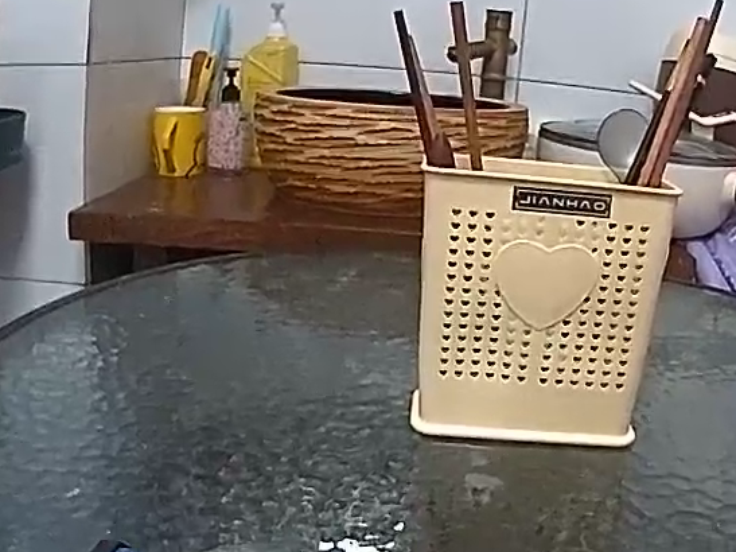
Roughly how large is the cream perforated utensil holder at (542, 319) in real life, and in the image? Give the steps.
Physical size ≈ 16.0 cm
Edges: (535, 440), (552, 165)
Size in the image = √((552 - 535)² + (440 - 165)²) = 276 px
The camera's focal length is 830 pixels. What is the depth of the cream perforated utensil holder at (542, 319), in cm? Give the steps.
Distance = focal length × physical size / size in the image = 830 × 16.0 / 276 = 48.1 cm
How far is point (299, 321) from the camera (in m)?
0.65
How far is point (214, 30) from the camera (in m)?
1.28
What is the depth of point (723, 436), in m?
0.51
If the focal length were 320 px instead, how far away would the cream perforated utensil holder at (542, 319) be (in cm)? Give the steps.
Distance = focal length × physical size / size in the image = 320 × 16.0 / 276 = 18.6 cm
